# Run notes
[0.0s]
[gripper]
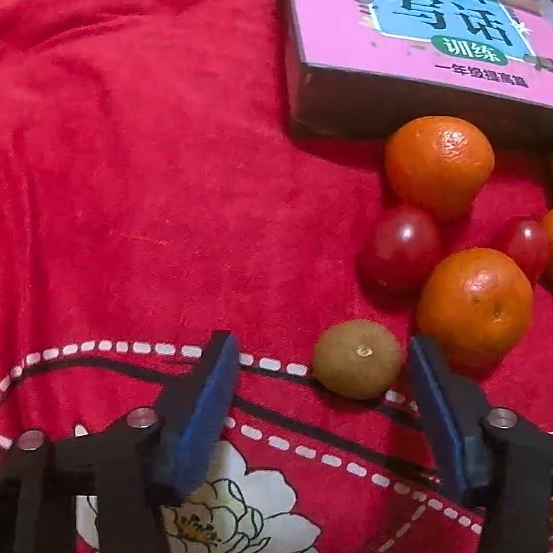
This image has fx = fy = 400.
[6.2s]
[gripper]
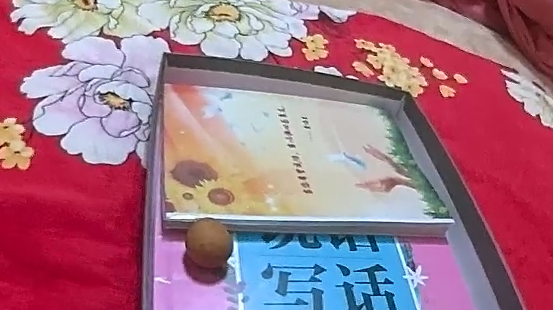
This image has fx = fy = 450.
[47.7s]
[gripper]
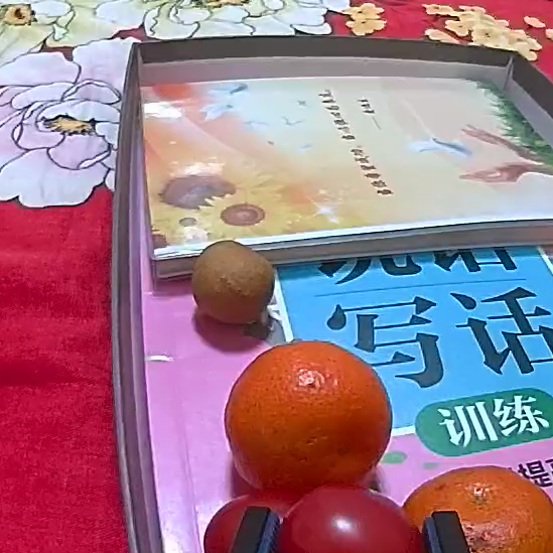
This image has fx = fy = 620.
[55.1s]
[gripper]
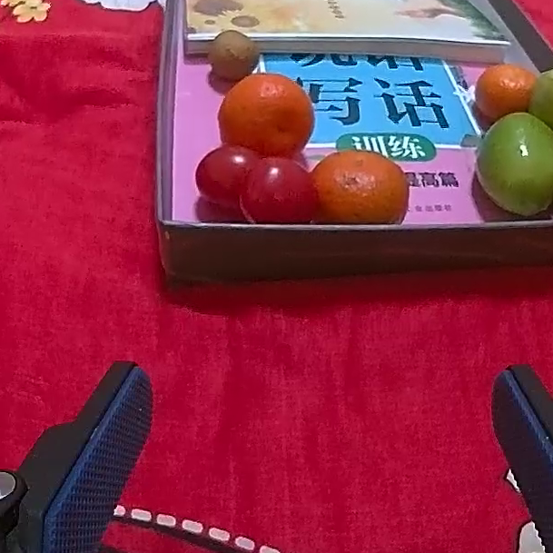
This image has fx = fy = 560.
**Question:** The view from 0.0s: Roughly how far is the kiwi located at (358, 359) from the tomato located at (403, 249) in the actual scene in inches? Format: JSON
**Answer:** {"answer_in": 1.6}

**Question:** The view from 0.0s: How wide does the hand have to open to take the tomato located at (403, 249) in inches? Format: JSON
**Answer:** {"answer_in": 1.0}

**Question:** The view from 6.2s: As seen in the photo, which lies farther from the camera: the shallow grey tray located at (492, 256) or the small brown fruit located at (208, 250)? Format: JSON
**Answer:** {"answer": "shallow grey tray"}

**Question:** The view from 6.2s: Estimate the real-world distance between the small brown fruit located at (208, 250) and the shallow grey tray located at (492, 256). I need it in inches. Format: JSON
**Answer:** {"answer_in": 7.5}

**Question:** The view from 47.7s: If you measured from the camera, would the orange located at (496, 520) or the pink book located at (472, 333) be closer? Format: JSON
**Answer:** {"answer": "orange"}

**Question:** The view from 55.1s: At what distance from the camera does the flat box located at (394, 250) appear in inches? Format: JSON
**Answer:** {"answer_in": 8.5}

